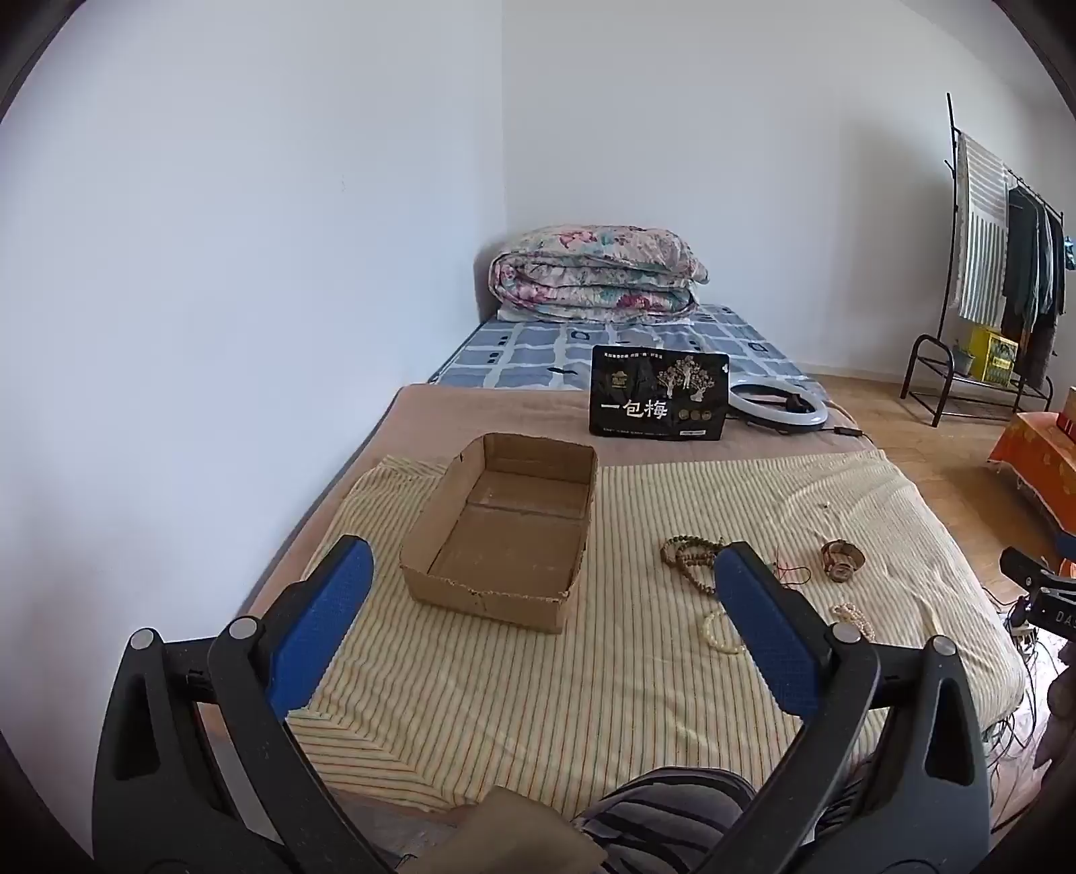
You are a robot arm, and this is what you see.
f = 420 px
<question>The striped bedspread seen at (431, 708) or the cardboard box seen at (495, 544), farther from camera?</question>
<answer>cardboard box</answer>
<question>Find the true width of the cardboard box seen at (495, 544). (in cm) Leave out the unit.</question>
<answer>19.0</answer>
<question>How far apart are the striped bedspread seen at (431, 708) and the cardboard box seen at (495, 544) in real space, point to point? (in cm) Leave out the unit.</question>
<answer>21.1</answer>
